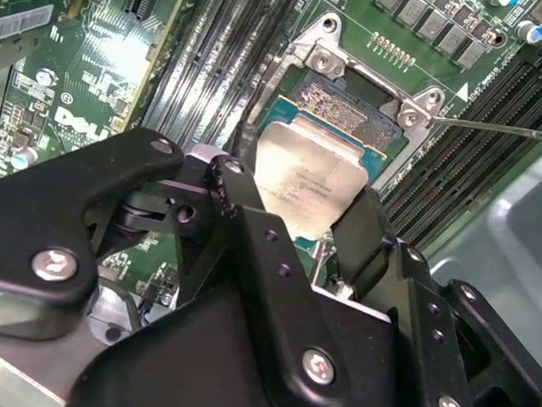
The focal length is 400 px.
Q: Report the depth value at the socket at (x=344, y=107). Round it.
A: Approximately 7 in
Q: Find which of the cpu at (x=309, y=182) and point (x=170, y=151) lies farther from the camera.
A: The cpu at (x=309, y=182)
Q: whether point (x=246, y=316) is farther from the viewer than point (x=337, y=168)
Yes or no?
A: No
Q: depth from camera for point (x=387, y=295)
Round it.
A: Approximately 4 in
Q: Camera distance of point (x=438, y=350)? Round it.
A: Approximately 3 in
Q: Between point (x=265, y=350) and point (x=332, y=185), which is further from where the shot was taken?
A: Point (x=332, y=185)
